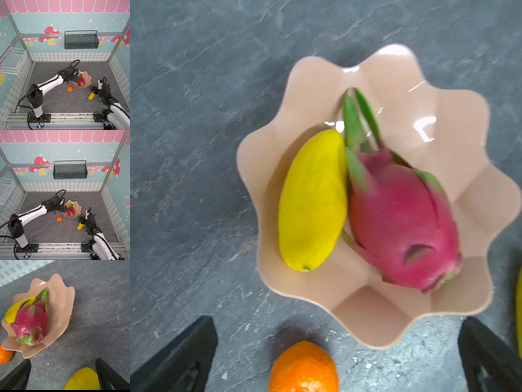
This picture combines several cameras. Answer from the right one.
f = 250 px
[request] The fruit bowl at pixel (455, 106) — how wide is it in reality (cm)? Answer in JSON.
[reply] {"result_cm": 24}
[request] Find the real distance, not the image one, between the dragon fruit at pixel (399, 215) and the fruit bowl at pixel (455, 106). I need it in cm. Answer in JSON.
[reply] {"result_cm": 15}
[request] Between the dragon fruit at pixel (399, 215) and the fruit bowl at pixel (455, 106), which is further from where the shot was taken? Answer in JSON.
[reply] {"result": "fruit bowl"}
